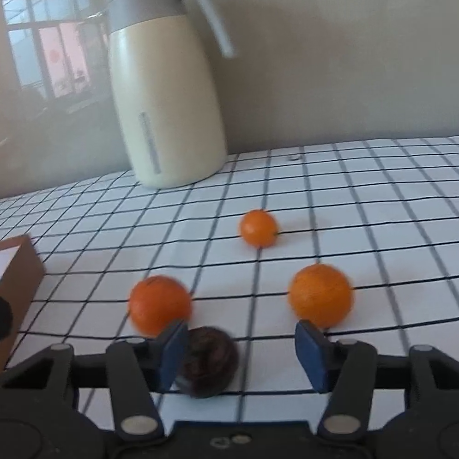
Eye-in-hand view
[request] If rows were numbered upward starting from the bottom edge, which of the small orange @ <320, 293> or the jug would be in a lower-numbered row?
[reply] the small orange
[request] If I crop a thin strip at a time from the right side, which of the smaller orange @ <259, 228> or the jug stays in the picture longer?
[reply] the jug
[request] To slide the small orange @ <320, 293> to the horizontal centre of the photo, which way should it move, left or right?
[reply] left
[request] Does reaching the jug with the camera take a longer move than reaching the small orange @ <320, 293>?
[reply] yes
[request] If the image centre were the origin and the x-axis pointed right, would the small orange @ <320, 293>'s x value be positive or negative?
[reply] positive
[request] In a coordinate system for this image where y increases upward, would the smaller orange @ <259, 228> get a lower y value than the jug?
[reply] yes
